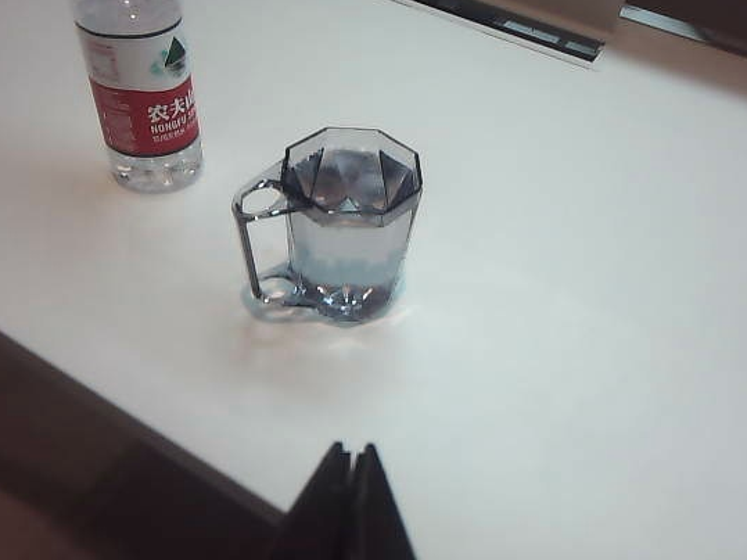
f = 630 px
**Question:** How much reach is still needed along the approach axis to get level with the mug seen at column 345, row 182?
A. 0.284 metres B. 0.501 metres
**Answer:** A.

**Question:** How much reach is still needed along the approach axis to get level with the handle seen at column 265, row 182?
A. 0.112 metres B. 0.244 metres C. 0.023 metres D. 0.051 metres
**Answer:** B.

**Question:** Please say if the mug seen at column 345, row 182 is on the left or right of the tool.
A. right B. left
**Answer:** B.

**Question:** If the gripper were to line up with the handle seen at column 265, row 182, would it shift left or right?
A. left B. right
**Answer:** A.

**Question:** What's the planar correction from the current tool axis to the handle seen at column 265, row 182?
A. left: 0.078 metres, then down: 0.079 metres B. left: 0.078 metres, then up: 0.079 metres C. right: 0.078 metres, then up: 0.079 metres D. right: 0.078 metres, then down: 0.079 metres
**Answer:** A.

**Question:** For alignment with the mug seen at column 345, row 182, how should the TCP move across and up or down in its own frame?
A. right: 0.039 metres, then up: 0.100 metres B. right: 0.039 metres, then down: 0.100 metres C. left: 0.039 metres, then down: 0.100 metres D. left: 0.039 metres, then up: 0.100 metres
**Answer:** C.

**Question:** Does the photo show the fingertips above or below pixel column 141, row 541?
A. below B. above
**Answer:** B.

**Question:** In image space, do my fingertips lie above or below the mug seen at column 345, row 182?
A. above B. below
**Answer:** B.

